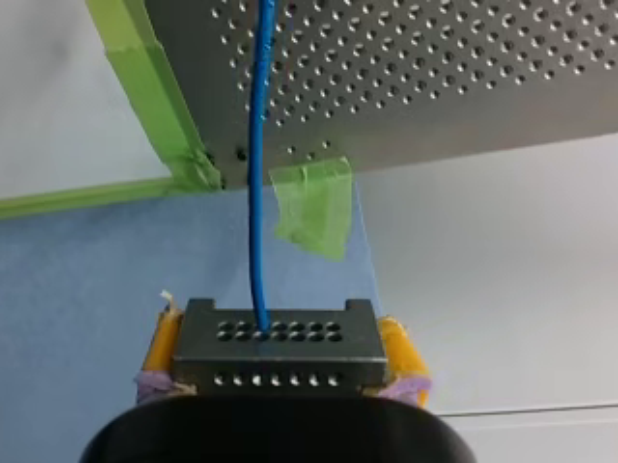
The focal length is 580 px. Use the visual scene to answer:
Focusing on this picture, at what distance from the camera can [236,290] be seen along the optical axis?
0.70m

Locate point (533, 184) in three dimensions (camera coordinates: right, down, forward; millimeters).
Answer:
(316, -66, 845)

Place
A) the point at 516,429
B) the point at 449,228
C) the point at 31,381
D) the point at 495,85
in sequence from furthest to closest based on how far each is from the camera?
the point at 449,228 → the point at 516,429 → the point at 31,381 → the point at 495,85

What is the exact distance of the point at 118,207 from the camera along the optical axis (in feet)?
2.04

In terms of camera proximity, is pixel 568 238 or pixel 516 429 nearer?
pixel 516 429

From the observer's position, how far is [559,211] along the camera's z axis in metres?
0.87

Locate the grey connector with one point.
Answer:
(277, 365)

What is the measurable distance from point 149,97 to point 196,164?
75 mm

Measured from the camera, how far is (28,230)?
632 millimetres

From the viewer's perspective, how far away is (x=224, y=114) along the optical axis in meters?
0.47

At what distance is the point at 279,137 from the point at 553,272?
59.4cm

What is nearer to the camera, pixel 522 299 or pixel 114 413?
pixel 114 413

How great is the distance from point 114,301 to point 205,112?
328 millimetres

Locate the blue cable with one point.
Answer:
[253, 193]

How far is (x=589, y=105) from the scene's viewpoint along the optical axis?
455 mm

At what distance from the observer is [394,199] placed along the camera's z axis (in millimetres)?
848

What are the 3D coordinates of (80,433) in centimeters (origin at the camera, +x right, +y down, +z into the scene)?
(-30.2, 26.6, 74.7)

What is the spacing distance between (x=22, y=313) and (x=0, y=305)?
0.03 m

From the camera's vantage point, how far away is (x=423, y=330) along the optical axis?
88.8 cm
